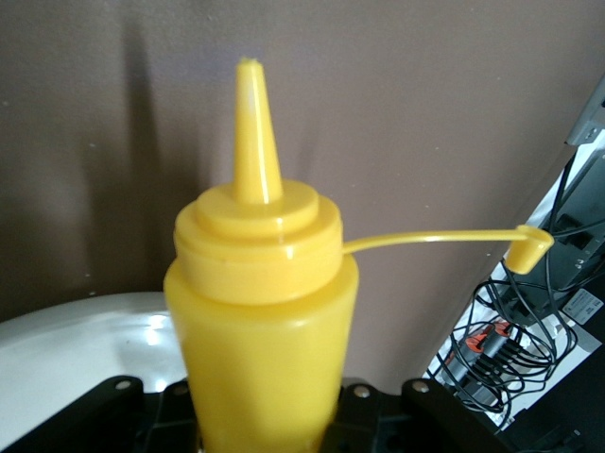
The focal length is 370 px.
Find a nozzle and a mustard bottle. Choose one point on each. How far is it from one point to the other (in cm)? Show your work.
Nozzle: pixel (257, 176), depth ≈ 7.6 cm
Mustard bottle: pixel (261, 280), depth ≈ 6.8 cm
Difference in the image plane ≈ 2.1 cm
Depth difference = 7.6 − 6.8 = 0.8 cm
Straight-line distance = √(difference in the image plane² + depth difference²) = √(2.1² + 0.8²) = 2.2 cm
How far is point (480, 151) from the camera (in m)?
0.26
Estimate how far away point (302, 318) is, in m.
0.07
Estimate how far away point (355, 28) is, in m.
0.15
